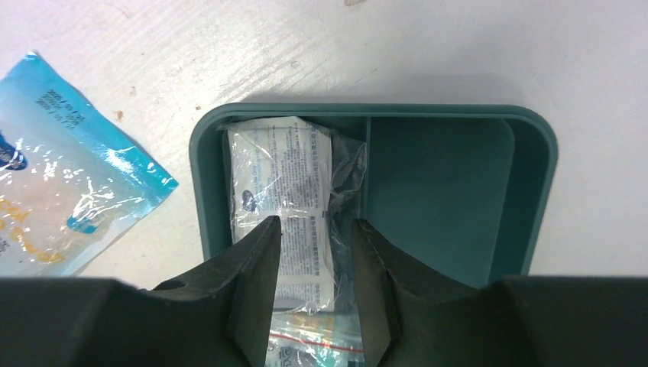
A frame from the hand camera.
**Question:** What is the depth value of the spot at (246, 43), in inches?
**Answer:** approx. 6.1 inches

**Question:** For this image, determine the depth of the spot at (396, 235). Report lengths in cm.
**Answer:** approx. 18.3 centimetres

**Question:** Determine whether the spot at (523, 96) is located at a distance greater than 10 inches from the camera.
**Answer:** no

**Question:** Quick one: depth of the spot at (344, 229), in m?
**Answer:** approx. 0.168 metres

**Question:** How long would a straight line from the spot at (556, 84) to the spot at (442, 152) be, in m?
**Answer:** approx. 0.059 metres

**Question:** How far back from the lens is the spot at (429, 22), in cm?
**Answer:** approx. 14.8 centimetres

